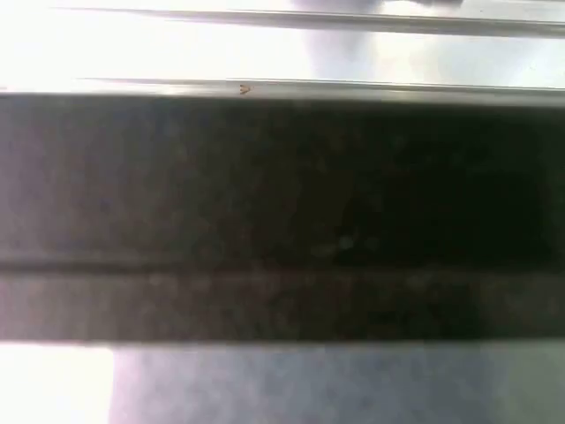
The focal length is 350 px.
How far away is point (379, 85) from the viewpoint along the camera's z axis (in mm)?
199

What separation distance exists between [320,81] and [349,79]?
17 millimetres

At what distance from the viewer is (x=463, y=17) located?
0.660ft

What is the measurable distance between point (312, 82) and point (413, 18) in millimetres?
70

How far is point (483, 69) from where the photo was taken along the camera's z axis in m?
0.201

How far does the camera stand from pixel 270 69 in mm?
198

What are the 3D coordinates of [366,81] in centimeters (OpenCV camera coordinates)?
(4.9, -7.6, 19.9)

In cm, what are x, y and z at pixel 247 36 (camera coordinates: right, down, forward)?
(-1.9, -10.2, 19.8)

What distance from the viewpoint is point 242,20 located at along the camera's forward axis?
0.198m

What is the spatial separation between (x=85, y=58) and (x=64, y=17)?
25 millimetres

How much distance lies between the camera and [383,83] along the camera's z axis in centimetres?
19.9

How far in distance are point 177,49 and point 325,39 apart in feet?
0.277

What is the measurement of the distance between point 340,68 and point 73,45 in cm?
15.1

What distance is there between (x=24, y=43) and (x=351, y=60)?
18.4cm

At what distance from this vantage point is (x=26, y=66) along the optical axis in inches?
7.64

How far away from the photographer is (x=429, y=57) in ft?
0.659

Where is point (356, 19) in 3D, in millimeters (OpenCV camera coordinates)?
(44, -113, 200)

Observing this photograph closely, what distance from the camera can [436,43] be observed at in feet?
0.660
